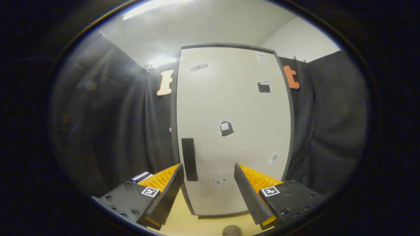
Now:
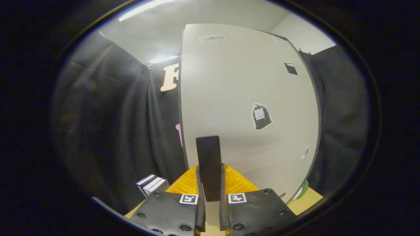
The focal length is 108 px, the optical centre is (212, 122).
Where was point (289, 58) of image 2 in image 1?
[266, 76]
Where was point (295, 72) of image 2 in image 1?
[268, 90]
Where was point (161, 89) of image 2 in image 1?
[158, 93]
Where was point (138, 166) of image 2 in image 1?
[133, 163]
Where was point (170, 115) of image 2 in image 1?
[164, 117]
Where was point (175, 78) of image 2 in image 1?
[171, 83]
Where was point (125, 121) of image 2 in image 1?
[123, 121]
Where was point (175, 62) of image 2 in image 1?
[172, 67]
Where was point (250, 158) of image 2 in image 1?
[220, 158]
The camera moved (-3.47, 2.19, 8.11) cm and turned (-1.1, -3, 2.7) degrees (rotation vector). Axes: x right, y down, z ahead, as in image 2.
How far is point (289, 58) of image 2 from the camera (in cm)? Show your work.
Match in image 1: (266, 76)
Lens distortion: too large to triangulate
Estimated depth ≈ 19.1 cm
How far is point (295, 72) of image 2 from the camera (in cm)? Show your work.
Match in image 1: (268, 90)
Lens distortion: too large to triangulate
Estimated depth ≈ 18.4 cm
